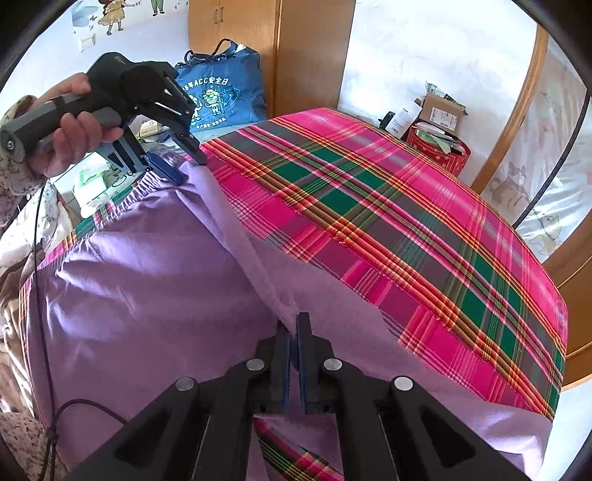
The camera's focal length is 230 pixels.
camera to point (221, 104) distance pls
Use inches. Around 20.7 inches.
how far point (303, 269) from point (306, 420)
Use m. Around 0.121 metres.
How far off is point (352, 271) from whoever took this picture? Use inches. Around 8.2 inches.
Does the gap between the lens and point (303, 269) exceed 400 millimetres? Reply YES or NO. NO.
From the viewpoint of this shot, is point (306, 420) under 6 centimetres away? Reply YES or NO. NO.
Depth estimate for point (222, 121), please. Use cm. Around 57.6 centimetres.
